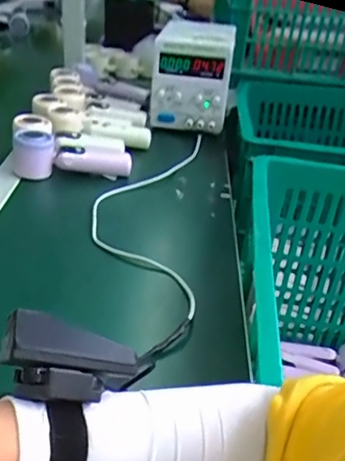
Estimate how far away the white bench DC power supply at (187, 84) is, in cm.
95.6
